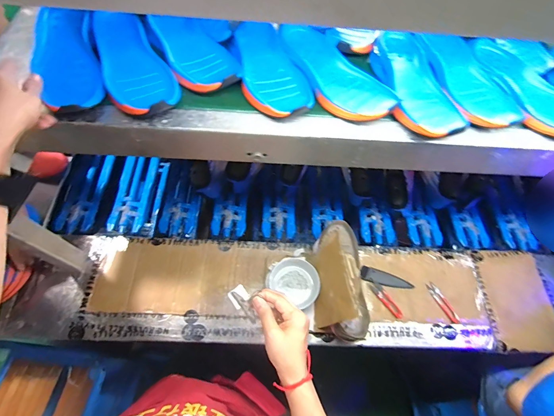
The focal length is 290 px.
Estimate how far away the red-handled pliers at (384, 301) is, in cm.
70.4
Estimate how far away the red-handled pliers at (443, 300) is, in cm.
71.1
